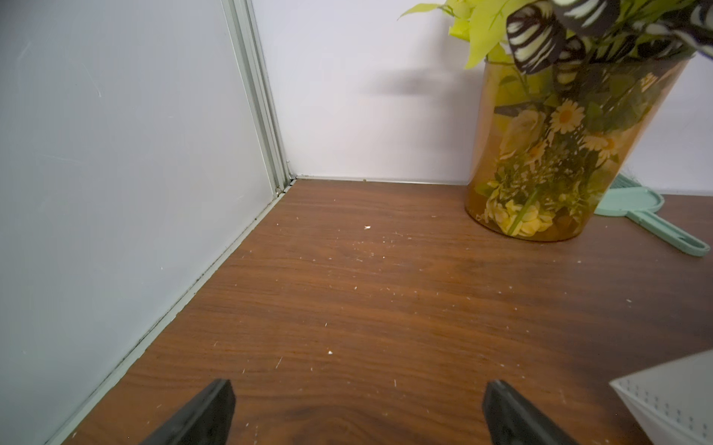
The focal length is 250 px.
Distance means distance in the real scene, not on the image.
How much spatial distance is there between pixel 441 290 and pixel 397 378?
9.9 centimetres

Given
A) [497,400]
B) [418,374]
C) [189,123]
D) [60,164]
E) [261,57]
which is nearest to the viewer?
[497,400]

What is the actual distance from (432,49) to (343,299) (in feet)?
1.180

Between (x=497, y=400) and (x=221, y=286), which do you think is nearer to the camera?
(x=497, y=400)

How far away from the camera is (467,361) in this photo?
0.626 ft

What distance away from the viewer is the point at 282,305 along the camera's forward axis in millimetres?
247

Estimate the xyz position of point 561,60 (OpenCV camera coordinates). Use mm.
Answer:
(174, -127, 223)

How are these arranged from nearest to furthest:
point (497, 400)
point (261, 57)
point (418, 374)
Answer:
point (497, 400) < point (418, 374) < point (261, 57)

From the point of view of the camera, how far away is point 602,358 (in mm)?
187

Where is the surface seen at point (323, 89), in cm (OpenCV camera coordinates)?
(-5.6, -21.2, 45.1)

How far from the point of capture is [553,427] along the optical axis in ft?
0.217

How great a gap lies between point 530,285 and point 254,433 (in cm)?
27.1

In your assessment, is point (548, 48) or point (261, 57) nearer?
point (548, 48)

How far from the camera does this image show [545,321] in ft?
0.710

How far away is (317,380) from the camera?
0.185 m

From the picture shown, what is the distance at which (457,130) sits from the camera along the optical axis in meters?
0.427

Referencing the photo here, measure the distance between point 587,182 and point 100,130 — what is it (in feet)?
1.580

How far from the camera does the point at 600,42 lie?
0.207 metres

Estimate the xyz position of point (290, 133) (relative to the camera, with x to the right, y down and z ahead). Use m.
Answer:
(-0.127, -0.157, 0.499)

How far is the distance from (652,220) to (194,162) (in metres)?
0.593

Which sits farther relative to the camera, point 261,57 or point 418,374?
point 261,57

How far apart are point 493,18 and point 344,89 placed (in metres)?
0.277

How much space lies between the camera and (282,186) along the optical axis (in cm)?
50.3
